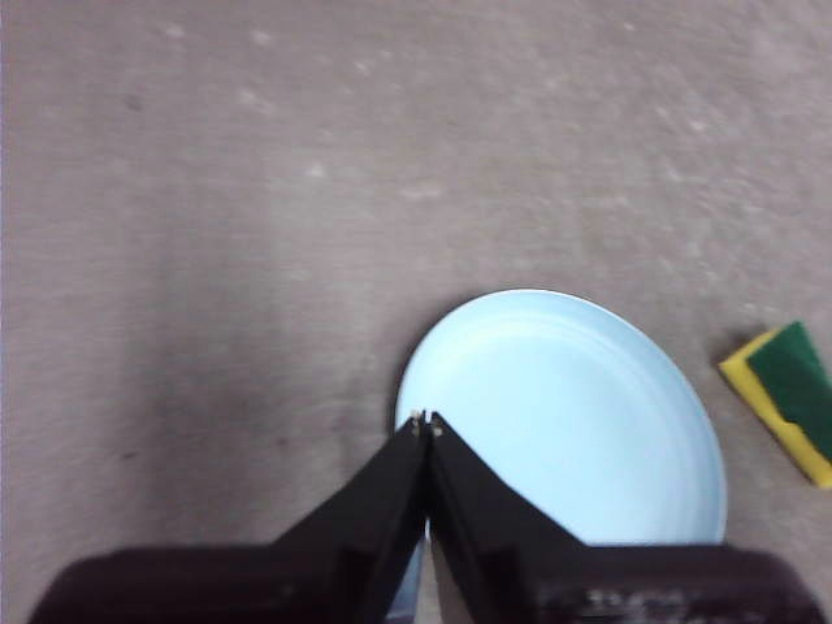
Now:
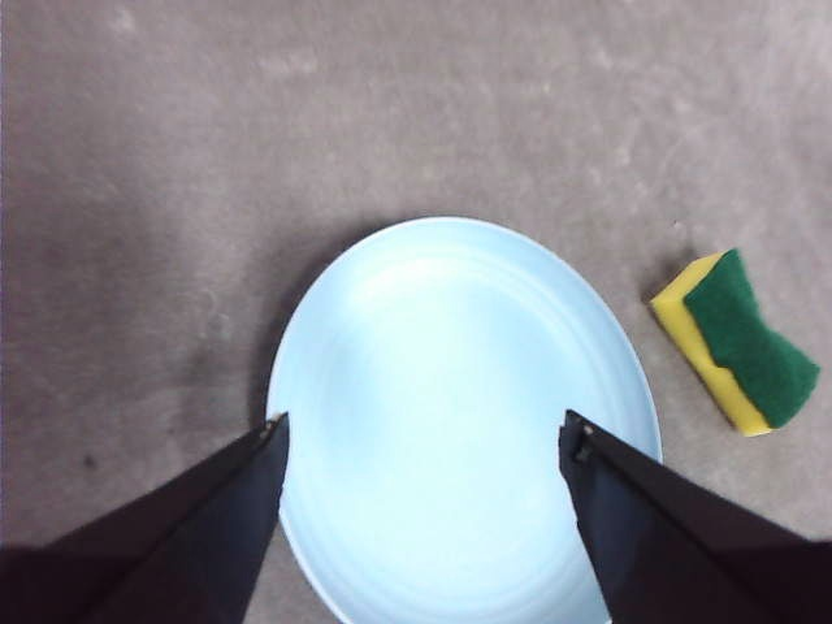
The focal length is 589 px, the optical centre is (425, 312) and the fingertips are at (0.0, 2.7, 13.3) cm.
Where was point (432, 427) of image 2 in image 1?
[520, 446]
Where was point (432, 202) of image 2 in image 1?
[523, 282]
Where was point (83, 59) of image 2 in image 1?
[293, 194]
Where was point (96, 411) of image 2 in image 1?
[288, 411]
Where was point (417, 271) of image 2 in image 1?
[509, 329]
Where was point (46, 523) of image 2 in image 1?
[254, 479]
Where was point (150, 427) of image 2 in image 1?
[321, 424]
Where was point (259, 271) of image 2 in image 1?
[394, 327]
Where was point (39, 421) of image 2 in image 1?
[254, 415]
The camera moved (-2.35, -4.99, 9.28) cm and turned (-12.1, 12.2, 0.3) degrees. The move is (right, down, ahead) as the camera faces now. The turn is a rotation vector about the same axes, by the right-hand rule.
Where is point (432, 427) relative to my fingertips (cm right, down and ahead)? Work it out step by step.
Same point in image 1: (520, 446)
Lens distortion: small
Corrected for the turn = (520, 446) rotated by (12.1, -12.2, -0.3) degrees = (393, 318)
Disparity in y = 318 − 427 = -109 px
Pixels from centre = 318 − 312 = 6 px
Depth = (focal length × move down − pixels from centre × move ahead) / disparity = (589 × (-4.99) − 6 × 9.28) / (-109) = (-2939.11 − 55.68) / (-109) = -2994.79 / (-109) = 27.5 cm
Right of the camera = (x − centre x) × depth / focal length = (432 − 425) × 27.5 / 589 = 0.3 cm
Down from the camera = (y − centre y) × depth / focal length = (427 − 312) × 27.5 / 589 = 5.4 cm
Offset = (right, down, depth) − fingertips = (0.3, 5.4, 27.5) − (0.0, 2.7, 13.3) = (0.3, 2.7, 14.2) cm
Between the fingers? no
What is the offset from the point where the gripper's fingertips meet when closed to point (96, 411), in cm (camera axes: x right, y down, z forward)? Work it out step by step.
Same point in image 1: (288, 411)
Lens distortion: small
Corrected for the turn = (288, 411) rotated by (12.1, -12.2, -0.3) degrees = (149, 289)
Disparity in y = 289 − 411 = -122 px
Pixels from centre = 289 − 312 = -23 px
Depth = (focal length × move down − pixels from centre × move ahead) / disparity = (589 × (-4.99) − (-23) × 9.28) / (-122) = (-2939.11 − (-213.44)) / (-122) = -2725.67 / (-122) = 22.3 cm
Right of the camera = (x − centre x) × depth / focal length = (96 − 425) × 22.3 / 589 = -12.5 cm
Down from the camera = (y − centre y) × depth / focal length = (411 − 312) × 22.3 / 589 = 3.7 cm
Offset = (right, down, depth) − fingertips = (-12.5, 3.7, 22.3) − (0.0, 2.7, 13.3) = (-12.5, 1.0, 9.0) cm
Between the fingers? no
